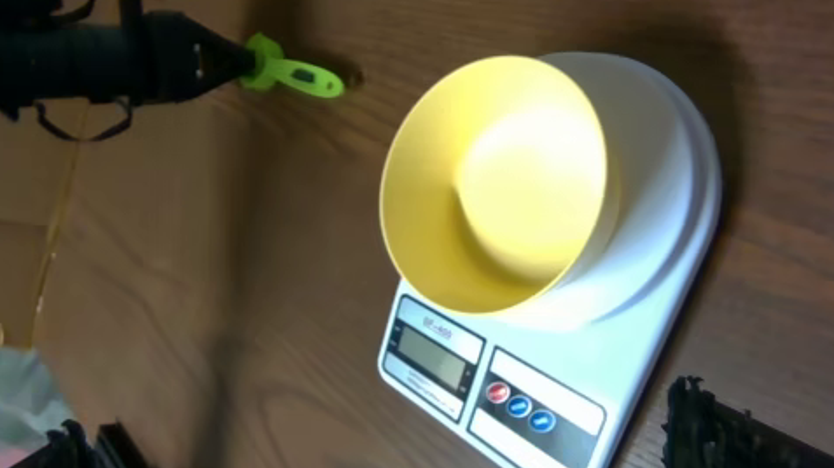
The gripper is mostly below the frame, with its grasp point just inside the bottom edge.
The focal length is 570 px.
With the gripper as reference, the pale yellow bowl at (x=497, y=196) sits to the right.
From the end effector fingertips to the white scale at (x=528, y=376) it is 22.2 centimeters.
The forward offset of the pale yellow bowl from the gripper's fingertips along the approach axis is 21.4 centimeters.
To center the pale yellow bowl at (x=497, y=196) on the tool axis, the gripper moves 7.0 centimeters right and 2.4 centimeters down.
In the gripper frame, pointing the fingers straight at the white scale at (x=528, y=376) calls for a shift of 8.6 centimeters right and 10.9 centimeters down.
